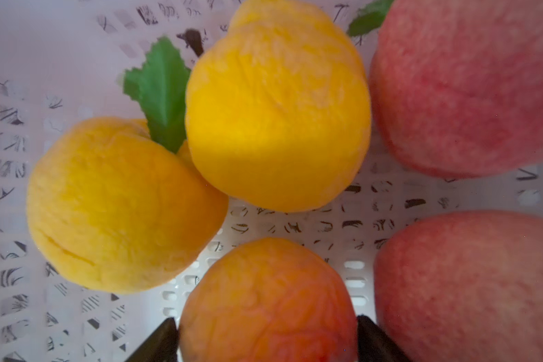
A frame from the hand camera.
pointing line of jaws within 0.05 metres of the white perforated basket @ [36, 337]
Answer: nope
